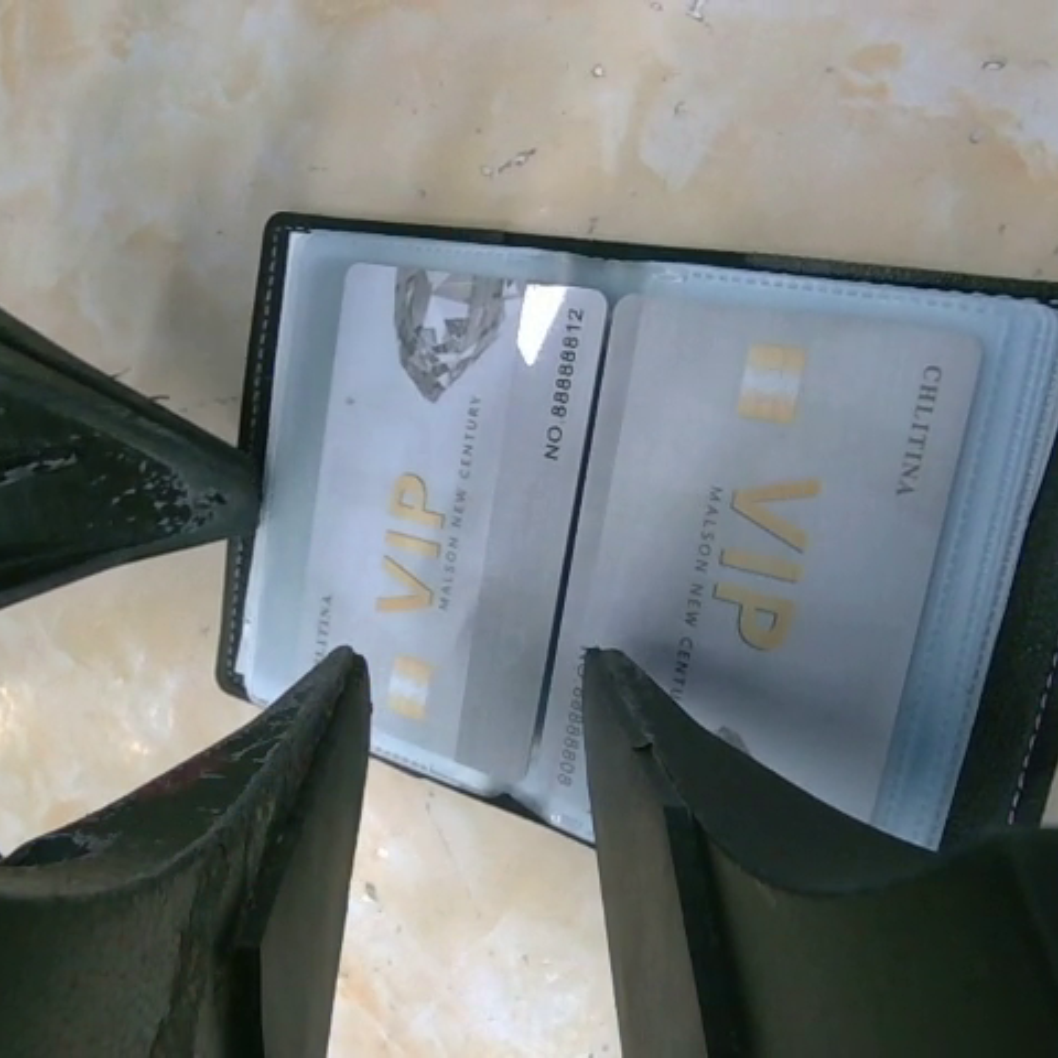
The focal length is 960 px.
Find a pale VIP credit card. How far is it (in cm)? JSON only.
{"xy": [468, 351], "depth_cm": 16.7}
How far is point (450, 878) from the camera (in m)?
0.190
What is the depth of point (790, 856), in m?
0.070
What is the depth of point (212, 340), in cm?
21.3
